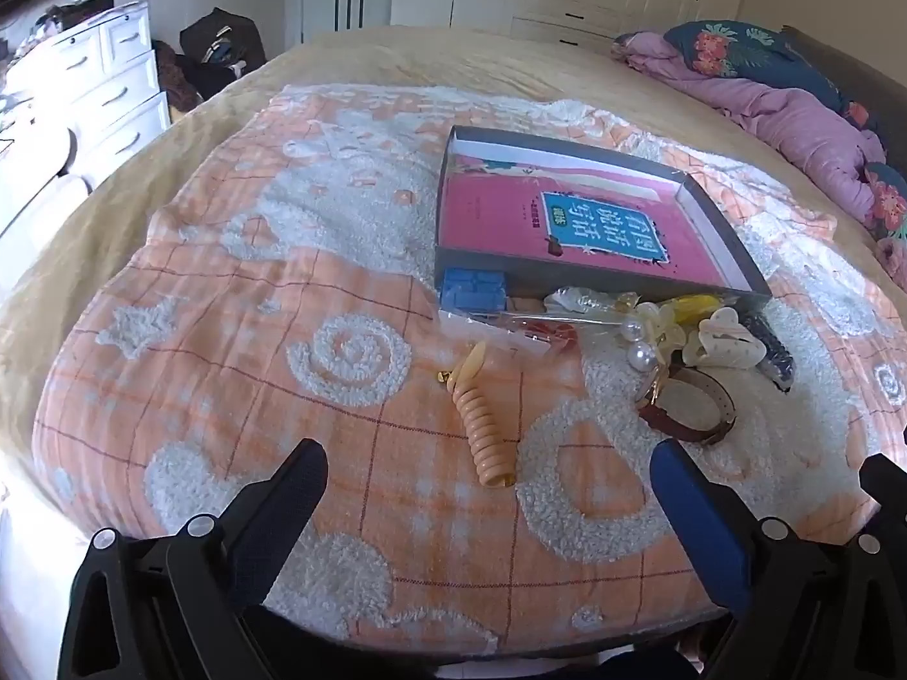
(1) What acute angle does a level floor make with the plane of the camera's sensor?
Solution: about 39 deg
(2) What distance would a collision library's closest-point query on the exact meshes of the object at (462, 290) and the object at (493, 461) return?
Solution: about 0.04 m
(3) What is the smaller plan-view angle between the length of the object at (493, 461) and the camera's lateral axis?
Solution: about 78 deg
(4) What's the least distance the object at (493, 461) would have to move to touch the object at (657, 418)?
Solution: about 0.09 m
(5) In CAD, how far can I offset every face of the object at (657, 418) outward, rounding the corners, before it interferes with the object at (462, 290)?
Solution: about 0.10 m
